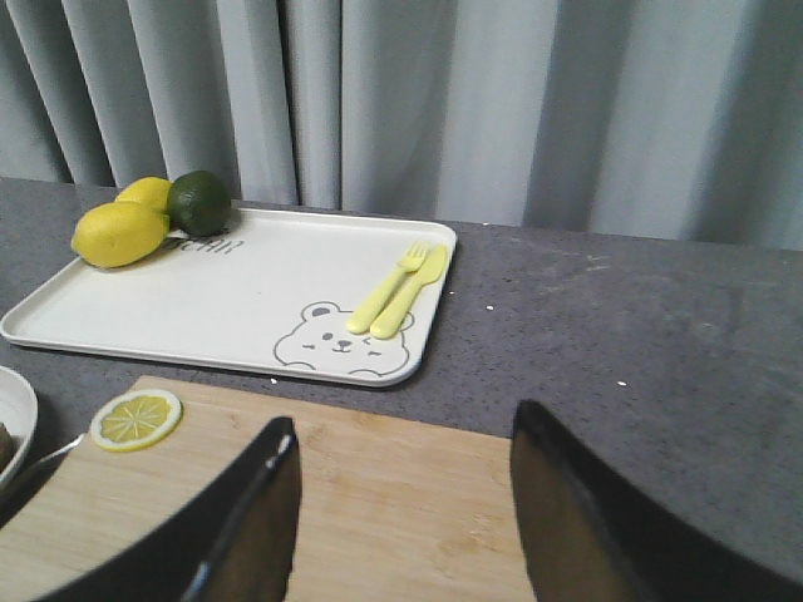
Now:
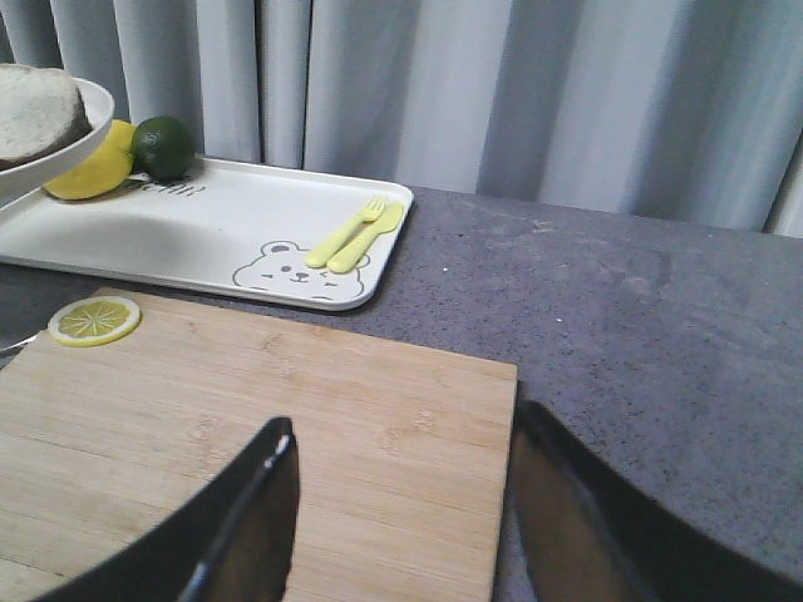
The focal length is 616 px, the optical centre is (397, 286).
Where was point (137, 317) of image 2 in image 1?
[178, 413]
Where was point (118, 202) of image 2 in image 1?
[157, 266]
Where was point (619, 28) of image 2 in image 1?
[671, 45]
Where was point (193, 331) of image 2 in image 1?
[235, 426]
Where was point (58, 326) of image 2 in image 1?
[100, 429]
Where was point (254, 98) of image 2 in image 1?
[287, 142]
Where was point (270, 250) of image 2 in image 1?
[310, 314]
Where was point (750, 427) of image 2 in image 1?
out of view
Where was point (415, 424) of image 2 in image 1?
[471, 536]
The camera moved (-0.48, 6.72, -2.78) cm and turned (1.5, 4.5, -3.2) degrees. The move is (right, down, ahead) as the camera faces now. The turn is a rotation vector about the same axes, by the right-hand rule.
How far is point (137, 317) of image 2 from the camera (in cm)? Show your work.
In image 1: (178, 413)
Lens distortion: small
With the camera's turn undone = (178, 413) rotated by (-1.5, -4.5, 3.2) degrees = (113, 420)
Parallax in y = 420 - 317 = 103 px
Pixels from centre = 420 - 286 = 134 px
Depth = (focal length × move down - pixels from centre × move ahead) / parallax = (616 × 6.72 - 134 × (-2.78)) / 103 = (4139.52 - (-372.52)) / 103 = 4512.04 / 103 = 43.8 cm
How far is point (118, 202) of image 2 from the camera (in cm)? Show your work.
In image 1: (157, 266)
Lens distortion: small
With the camera's turn undone = (157, 266) rotated by (-1.5, -4.5, 3.2) degrees = (101, 267)
Parallax in y = 267 - 202 = 65 px
Pixels from centre = 267 - 286 = -19 px
Depth = (focal length × move down - pixels from centre × move ahead) / parallax = (616 × 6.72 - (-19) × (-2.78)) / 65 = (4139.52 - 52.82) / 65 = 4086.7 / 65 = 62.9 cm
